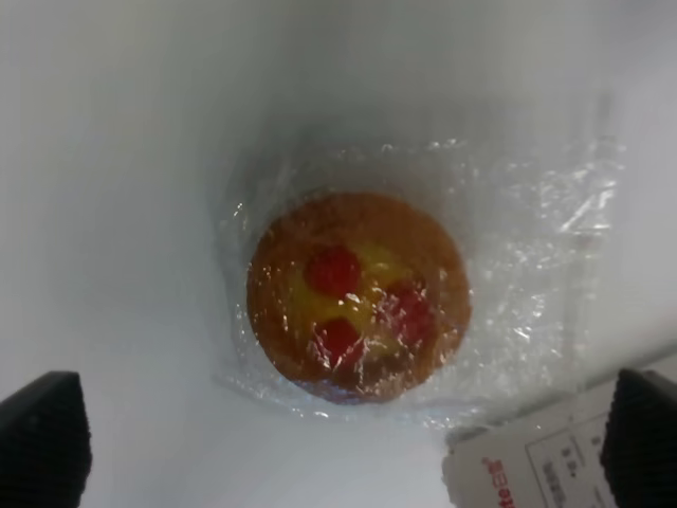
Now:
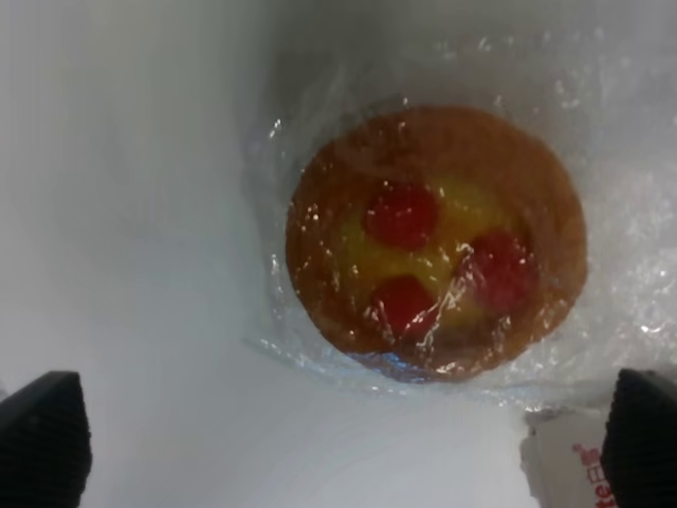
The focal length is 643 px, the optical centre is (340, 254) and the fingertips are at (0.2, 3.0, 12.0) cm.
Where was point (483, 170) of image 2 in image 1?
[389, 237]
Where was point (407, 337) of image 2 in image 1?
[341, 365]
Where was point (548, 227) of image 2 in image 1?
[437, 277]
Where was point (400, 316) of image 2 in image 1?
[335, 349]
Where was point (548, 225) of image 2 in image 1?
[437, 276]
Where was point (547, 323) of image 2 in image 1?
[444, 351]
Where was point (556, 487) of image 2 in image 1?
[469, 493]
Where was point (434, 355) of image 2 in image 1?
[363, 379]
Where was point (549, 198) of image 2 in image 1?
[436, 256]
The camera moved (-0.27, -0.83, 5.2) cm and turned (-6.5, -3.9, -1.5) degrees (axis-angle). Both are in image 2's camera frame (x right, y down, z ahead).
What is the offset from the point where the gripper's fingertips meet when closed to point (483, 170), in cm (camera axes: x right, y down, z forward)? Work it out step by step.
Match in image 1: (389, 237)
Lens distortion: small
With the camera's turn undone = (389, 237) rotated by (6.5, 3.9, 1.5) degrees = (435, 165)
Disparity in x = 435 - 483 = -48 px
Pixels from centre = 435 - 340 = 95 px
Depth = (focal length * move right - pixels from centre * move ahead) / disparity = (643 * (-0.27) - 95 * 5.2) / (-48) = (-173.61 - 494) / (-48) = -667.61 / (-48) = 13.9 cm
Right of the camera = (x - centre x) * depth / focal length = (483 - 340) * 13.9 / 643 = 3.1 cm
Down from the camera = (y - centre y) * depth / focal length = (170 - 254) * 13.9 / 643 = -1.8 cm
From the fingertips = (right, down, depth) - fingertips = (3.1, -1.8, 13.9) - (0.2, 3.0, 12.0) = (2.9, -4.8, 1.9) cm
Would closing now pinch that exact spot? no
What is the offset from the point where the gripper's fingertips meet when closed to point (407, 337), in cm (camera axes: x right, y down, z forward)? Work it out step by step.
Match in image 1: (341, 365)
Lens distortion: small
With the camera's turn undone = (341, 365) rotated by (6.5, 3.9, 1.5) degrees = (383, 292)
Disparity in y = 292 - 337 = -45 px
Pixels from centre = 292 - 254 = 38 px
Depth = (focal length * move down - pixels from centre * move ahead) / disparity = (643 * (-0.83) - 38 * 5.2) / (-45) = (-533.69 - 197.6) / (-45) = -731.29 / (-45) = 16.3 cm
Right of the camera = (x - centre x) * depth / focal length = (407 - 340) * 16.3 / 643 = 1.7 cm
Down from the camera = (y - centre y) * depth / focal length = (337 - 254) * 16.3 / 643 = 2.1 cm
From the fingertips = (right, down, depth) - fingertips = (1.7, 2.1, 16.3) - (0.2, 3.0, 12.0) = (1.5, -0.9, 4.3) cm
Would closing now pinch that exact spot? no
